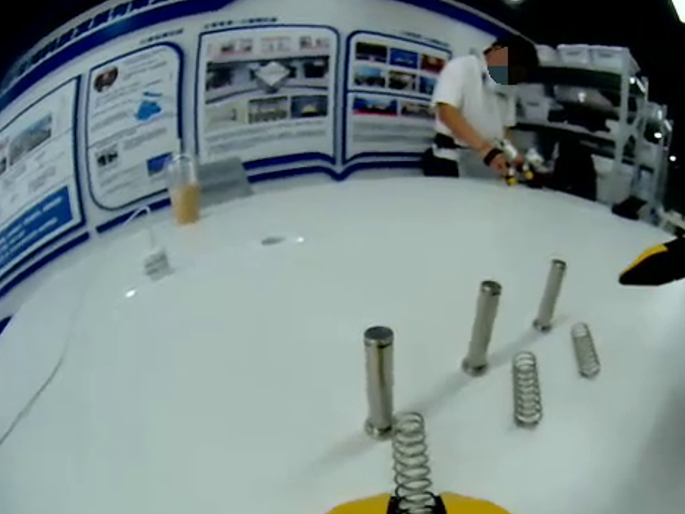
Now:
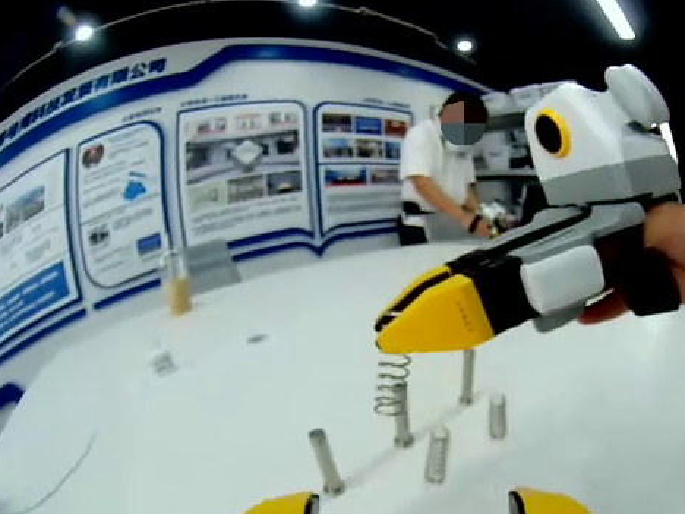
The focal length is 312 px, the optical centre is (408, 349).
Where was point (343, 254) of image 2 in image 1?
[369, 178]
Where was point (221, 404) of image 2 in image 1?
[224, 309]
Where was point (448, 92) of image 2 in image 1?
[490, 38]
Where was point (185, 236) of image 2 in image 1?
[198, 154]
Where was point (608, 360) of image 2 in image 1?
[671, 317]
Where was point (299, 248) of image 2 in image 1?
[319, 173]
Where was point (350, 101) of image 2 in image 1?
[387, 33]
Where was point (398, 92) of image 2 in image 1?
[438, 31]
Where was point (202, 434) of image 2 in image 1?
[195, 344]
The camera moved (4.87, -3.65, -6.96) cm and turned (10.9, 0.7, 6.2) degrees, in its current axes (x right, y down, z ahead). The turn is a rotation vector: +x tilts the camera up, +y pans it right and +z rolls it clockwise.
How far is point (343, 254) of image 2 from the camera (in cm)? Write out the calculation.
Match in image 1: (369, 178)
Lens distortion: too large to triangulate
Depth by eye ≈ 240.8 cm
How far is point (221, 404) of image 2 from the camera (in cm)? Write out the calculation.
Match in image 1: (224, 309)
Lens distortion: too large to triangulate
Depth by eye ≈ 31.5 cm
